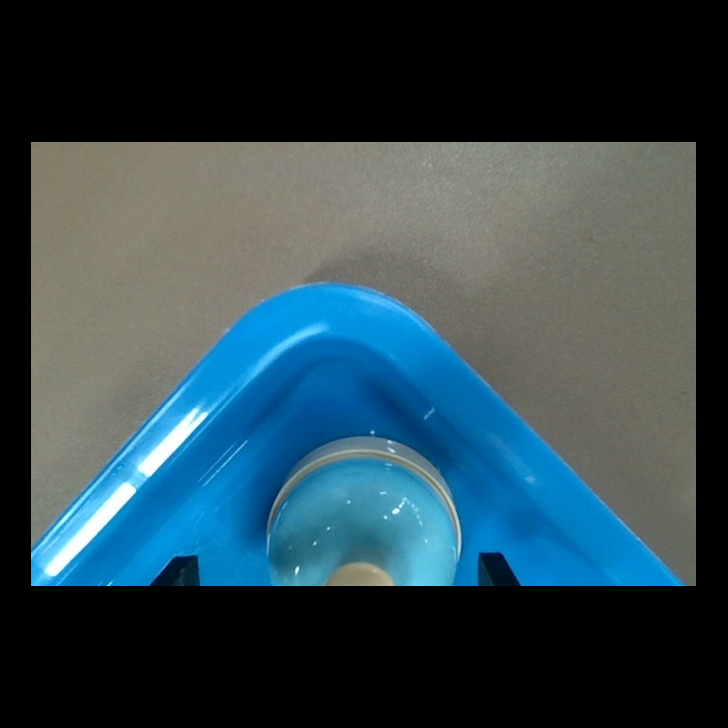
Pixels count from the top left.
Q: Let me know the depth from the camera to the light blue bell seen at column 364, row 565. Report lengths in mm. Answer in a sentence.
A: The light blue bell seen at column 364, row 565 sits 125 mm from the camera.
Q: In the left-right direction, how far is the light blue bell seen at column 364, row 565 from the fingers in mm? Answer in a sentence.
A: To line the gripper up with the light blue bell seen at column 364, row 565, it needs to move 9 mm right.
